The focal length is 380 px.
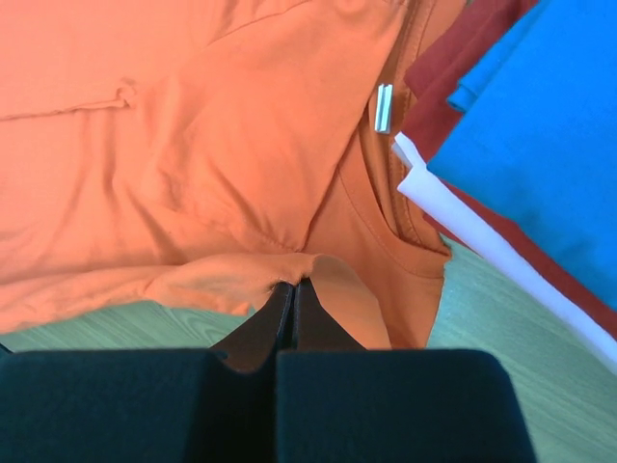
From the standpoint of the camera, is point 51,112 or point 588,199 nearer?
point 588,199

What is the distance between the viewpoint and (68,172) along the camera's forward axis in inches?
13.39

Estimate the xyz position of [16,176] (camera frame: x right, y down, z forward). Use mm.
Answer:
(-285, -56, 362)

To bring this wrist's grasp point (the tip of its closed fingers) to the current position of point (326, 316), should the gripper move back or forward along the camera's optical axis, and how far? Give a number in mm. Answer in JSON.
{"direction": "back", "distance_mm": 49}

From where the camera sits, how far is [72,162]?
33.6cm

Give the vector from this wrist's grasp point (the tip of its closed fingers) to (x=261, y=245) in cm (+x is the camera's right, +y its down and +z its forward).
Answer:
(-3.2, -1.0, 14.5)

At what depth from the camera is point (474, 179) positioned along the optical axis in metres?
0.136

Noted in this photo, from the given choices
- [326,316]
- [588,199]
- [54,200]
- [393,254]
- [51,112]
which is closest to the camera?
[326,316]

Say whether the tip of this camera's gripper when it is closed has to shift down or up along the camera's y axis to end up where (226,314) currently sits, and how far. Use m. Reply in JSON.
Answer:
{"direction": "down", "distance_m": 0.051}

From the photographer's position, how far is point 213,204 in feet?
0.983

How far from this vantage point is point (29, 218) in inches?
14.61

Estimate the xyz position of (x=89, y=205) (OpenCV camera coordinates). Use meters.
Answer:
(-0.203, -0.025, 0.343)

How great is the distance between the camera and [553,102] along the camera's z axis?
12.2 centimetres

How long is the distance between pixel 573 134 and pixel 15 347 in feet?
1.824

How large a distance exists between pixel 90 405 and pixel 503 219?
17.0 cm

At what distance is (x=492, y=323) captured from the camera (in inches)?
10.38

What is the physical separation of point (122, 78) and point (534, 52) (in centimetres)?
29.0

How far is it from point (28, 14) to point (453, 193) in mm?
370

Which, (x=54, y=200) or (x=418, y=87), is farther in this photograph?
(x=54, y=200)

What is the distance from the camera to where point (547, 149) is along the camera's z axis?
12.4 centimetres

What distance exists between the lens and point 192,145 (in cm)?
29.3

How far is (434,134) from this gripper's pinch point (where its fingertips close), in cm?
9.2

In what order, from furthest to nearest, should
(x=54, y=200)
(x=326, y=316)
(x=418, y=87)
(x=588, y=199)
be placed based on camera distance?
(x=54, y=200), (x=418, y=87), (x=588, y=199), (x=326, y=316)

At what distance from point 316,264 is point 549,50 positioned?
10.7 cm

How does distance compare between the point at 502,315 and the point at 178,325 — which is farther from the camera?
the point at 178,325

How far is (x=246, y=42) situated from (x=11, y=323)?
380 mm

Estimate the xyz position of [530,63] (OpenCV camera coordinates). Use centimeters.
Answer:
(7.2, -5.6, 12.3)
